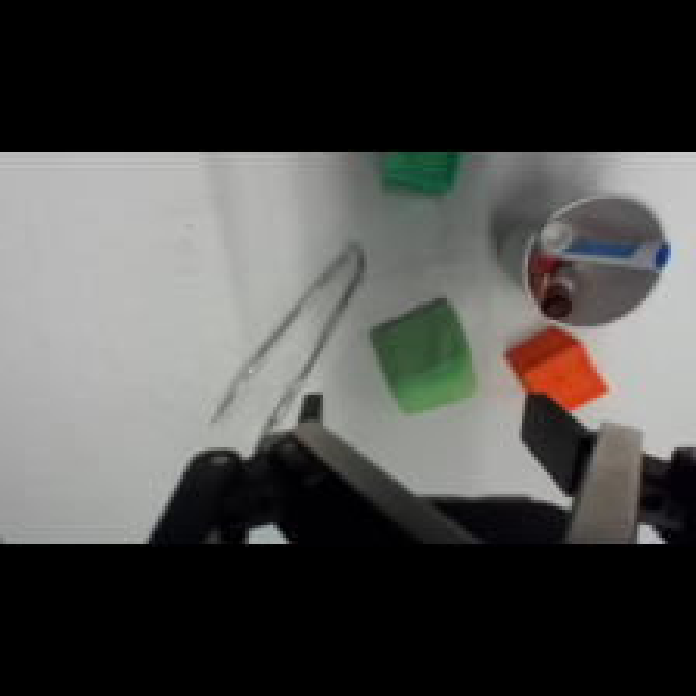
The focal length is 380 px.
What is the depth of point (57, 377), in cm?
42.5
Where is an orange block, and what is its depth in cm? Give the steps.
Location: (554, 368)
Opposite edges: (534, 334), (576, 407)
Size in the image = √((576 - 534)² + (407 - 334)²) = 84 px
True size ≈ 7.8 cm
Depth = focal length · true size / size in the image = 380 · 7.8 / 84 = 35.3 cm
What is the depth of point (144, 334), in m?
0.40
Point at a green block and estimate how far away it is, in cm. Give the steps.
Location: (424, 355)
Opposite edges: (409, 312), (441, 406)
Size in the image = √((441 - 409)² + (406 - 312)²) = 99 px
True size ≈ 10.1 cm
Depth = focal length · true size / size in the image = 380 · 10.1 / 99 = 38.8 cm
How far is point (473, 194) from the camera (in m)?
0.34
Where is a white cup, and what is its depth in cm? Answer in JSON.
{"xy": [598, 256], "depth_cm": 27.4}
